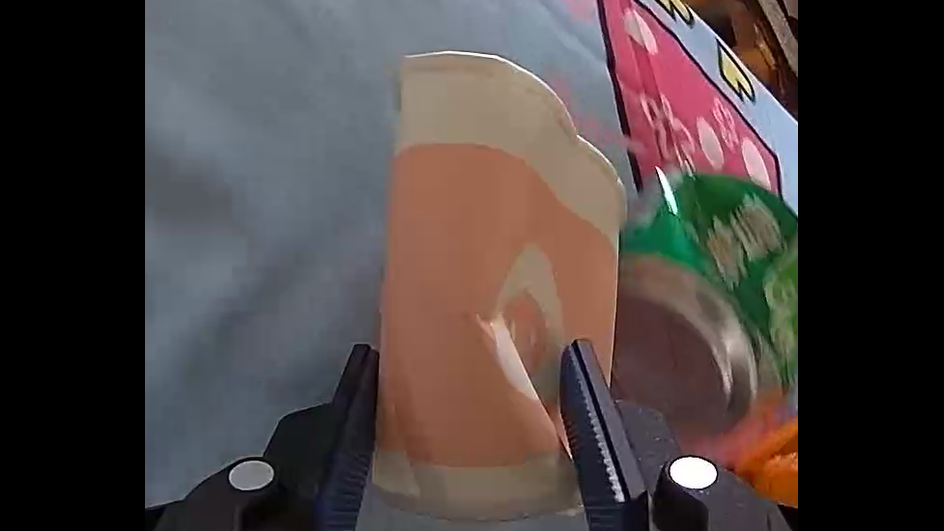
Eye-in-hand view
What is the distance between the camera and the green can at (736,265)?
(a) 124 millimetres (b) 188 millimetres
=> b
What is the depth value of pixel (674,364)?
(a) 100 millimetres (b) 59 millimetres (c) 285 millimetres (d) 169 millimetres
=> d
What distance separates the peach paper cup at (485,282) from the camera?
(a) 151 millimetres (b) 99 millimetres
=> b
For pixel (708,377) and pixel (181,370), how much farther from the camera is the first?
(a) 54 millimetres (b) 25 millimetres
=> a
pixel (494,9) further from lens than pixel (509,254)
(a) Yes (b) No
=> a
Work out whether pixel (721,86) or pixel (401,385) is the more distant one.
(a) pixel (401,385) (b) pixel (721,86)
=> b
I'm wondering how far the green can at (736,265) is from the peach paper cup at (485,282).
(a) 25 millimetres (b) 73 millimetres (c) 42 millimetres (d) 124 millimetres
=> d
